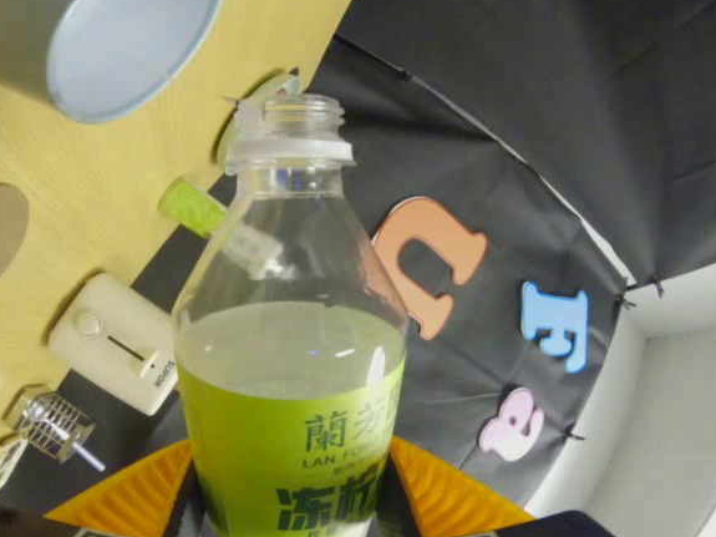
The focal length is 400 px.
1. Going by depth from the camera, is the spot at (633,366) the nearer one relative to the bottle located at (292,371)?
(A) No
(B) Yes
A
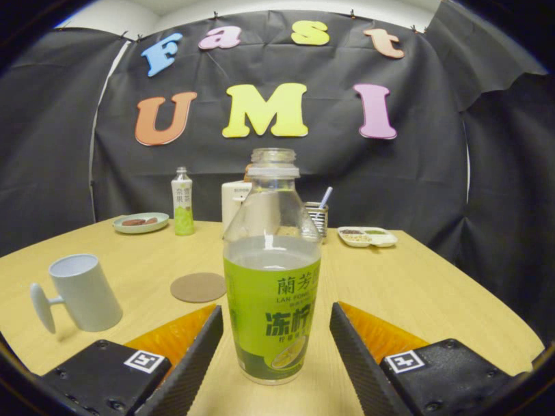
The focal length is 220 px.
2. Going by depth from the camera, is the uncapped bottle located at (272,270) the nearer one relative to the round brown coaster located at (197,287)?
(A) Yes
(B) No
A
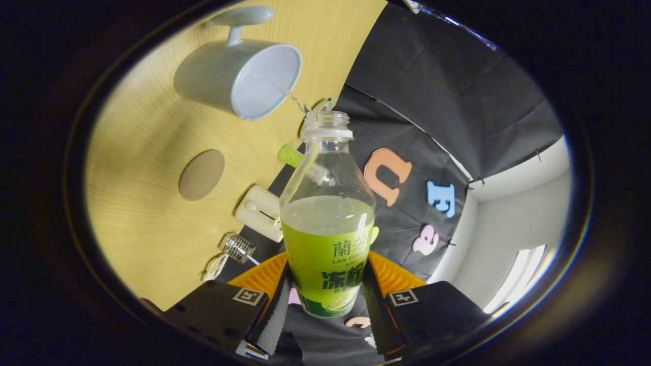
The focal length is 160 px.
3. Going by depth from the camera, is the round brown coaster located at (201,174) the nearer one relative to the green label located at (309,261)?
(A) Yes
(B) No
B
